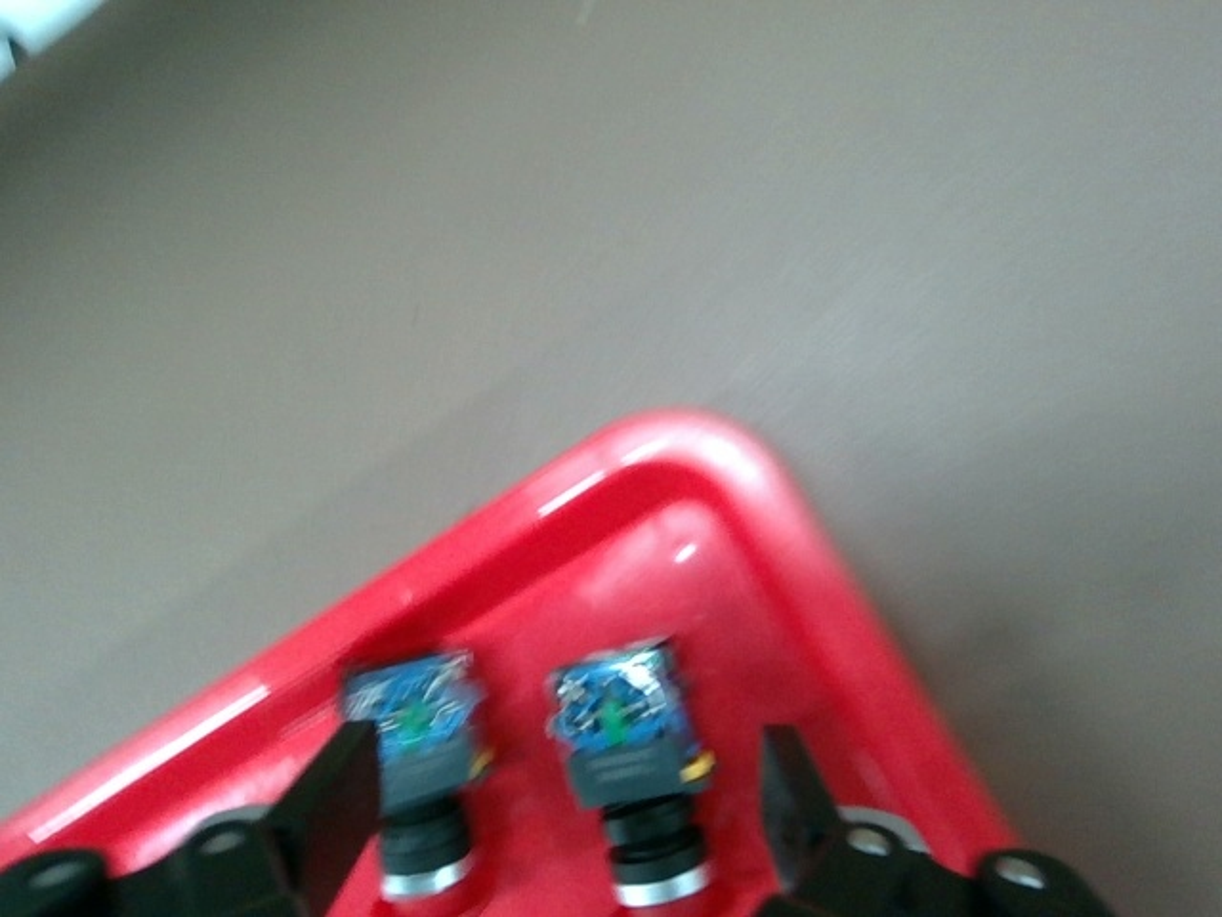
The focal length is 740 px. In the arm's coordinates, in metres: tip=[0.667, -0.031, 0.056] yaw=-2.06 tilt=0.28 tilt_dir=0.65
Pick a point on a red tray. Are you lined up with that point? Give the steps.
Red tray: at (663, 530)
Spot straight below the gripper: (614, 698)
Gap right in the image: about 0.011 m
Gap up in the image: about 0.044 m
Image right, in the arm's axes = (cos(yaw), sin(yaw)) = (cos(-2.06), sin(-2.06)) = (-0.470, -0.883)
Image up, in the arm's axes = (-sin(yaw), cos(yaw)) = (0.883, -0.470)
Move = gap right * image right + gap up * image up = 0.011 * (-0.470, -0.883) + 0.044 * (0.883, -0.470) = (0.034, -0.030) m
Goal = tip + move = (0.667, -0.031) + (0.034, -0.030) = (0.701, -0.061) m
Distance to move = sqrt(0.034^2 + (-0.030)^2) = 0.045 m
Lined up (within 0.02 m)? 0.045 >= 0.02, so no
